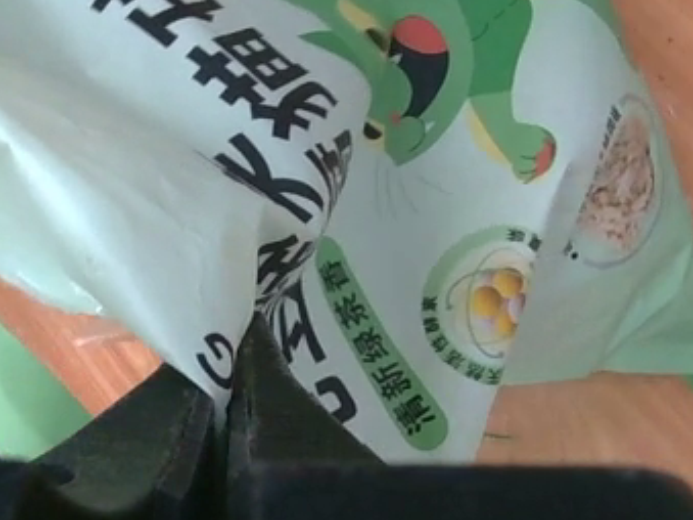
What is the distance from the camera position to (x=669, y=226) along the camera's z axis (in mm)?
265

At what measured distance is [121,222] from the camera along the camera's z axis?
0.387 feet

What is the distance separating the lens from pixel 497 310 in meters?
0.21

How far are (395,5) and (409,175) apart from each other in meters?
0.05

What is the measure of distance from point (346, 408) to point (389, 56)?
0.326 feet

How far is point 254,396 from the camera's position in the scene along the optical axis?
0.10 metres

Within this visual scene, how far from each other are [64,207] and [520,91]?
5.68 inches

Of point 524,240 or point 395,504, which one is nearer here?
point 395,504

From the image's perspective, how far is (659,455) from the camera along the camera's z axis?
31.0cm

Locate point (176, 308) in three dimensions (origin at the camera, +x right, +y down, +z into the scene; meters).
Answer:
(-0.025, 0.007, 0.114)

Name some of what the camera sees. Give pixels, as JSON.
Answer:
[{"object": "green-and-white bag", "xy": [131, 111]}]

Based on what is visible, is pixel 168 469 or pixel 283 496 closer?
pixel 283 496

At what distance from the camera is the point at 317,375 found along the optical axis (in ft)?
0.58

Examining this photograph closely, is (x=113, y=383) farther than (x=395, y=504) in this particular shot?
Yes

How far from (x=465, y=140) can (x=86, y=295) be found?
126 mm

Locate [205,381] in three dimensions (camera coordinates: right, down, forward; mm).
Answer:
(-19, 16, 106)

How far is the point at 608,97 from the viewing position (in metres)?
0.23

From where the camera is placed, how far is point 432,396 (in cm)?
19.4
